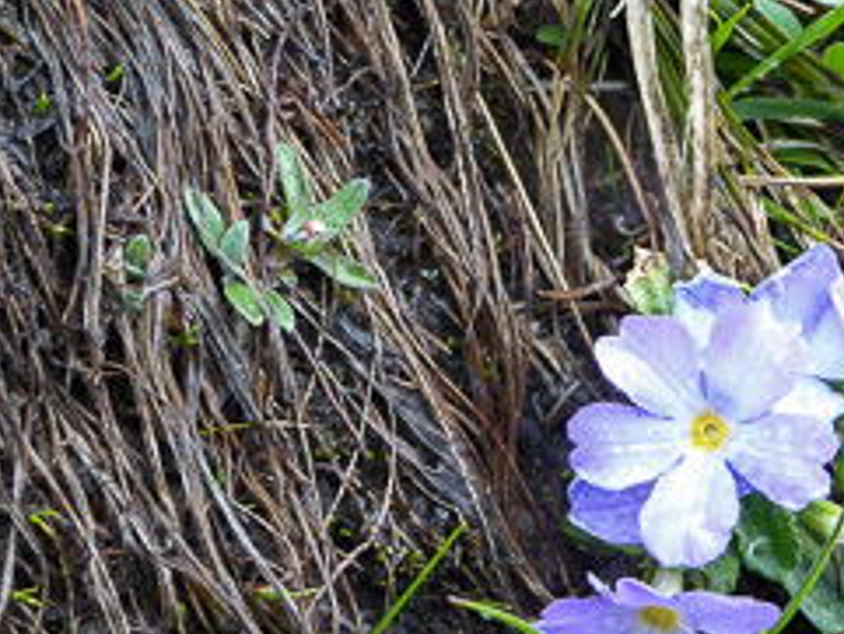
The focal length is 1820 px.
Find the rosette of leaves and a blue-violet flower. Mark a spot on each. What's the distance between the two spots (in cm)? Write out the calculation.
Rosette of leaves: pixel (292, 243), depth ≈ 16.4 cm
Blue-violet flower: pixel (702, 429), depth ≈ 15.8 cm
Offset across the image ≈ 4.0 cm
Depth offset = 16.4 - 15.8 = 0.6 cm
Total distance = √(offset across the image² + depth offset²) = √(4.0² + 0.6²) = 4.0 cm
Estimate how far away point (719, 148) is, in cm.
17.4
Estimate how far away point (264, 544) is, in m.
0.162
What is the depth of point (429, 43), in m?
0.173
